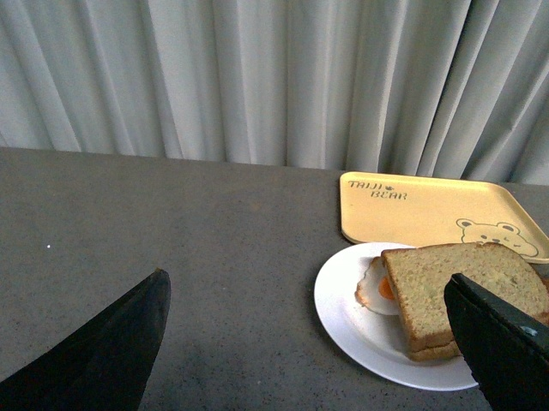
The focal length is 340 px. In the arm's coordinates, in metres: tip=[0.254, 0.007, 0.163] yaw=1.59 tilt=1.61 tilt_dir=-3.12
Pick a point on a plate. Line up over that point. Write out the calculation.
Plate: at (371, 337)
Where the gripper would land: below the image
Offset right in the image: about 0.099 m
Offset up in the image: about 0.175 m
Image right, in the arm's axes = (cos(yaw), sin(yaw)) = (cos(1.59), sin(1.59)) = (-0.019, 1.000)
Image up, in the arm's axes = (-sin(yaw), cos(yaw)) = (-1.000, -0.019)
Move = offset right * image right + offset up * image up = 0.099 * (-0.019, 1.000) + 0.175 * (-1.000, -0.019) = (-0.177, 0.096) m
Target = tip + move = (0.254, 0.007) + (-0.177, 0.096) = (0.077, 0.103) m
Length of the move = sqrt((-0.177)^2 + 0.096^2) = 0.201 m
Already lined up (within 0.02 m)? 0.201 >= 0.02, so no
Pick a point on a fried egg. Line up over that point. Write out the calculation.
Fried egg: at (374, 294)
Where the gripper would land: below the image
Offset right in the image: about 0.112 m
Offset up in the image: about 0.223 m
Image right, in the arm's axes = (cos(yaw), sin(yaw)) = (cos(1.59), sin(1.59)) = (-0.019, 1.000)
Image up, in the arm's axes = (-sin(yaw), cos(yaw)) = (-1.000, -0.019)
Move = offset right * image right + offset up * image up = 0.112 * (-0.019, 1.000) + 0.223 * (-1.000, -0.019) = (-0.225, 0.108) m
Target = tip + move = (0.254, 0.007) + (-0.225, 0.108) = (0.029, 0.115) m
Length of the move = sqrt((-0.225)^2 + 0.108^2) = 0.250 m
Already lined up (within 0.02 m)? 0.250 >= 0.02, so no
